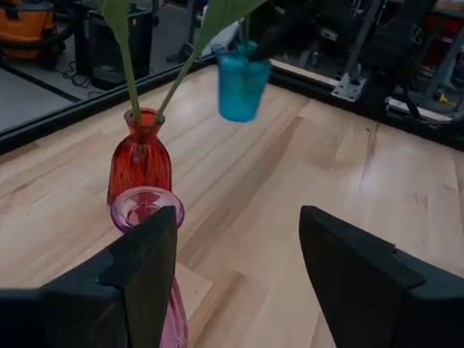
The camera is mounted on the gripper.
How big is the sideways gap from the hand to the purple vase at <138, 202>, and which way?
4.5 centimetres to the left.

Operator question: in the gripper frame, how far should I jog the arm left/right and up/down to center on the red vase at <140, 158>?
7.7 centimetres to the left, 4.7 centimetres down.

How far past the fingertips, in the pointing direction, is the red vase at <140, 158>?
About 20.4 centimetres.

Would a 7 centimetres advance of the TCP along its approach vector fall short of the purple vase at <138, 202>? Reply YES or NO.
NO.

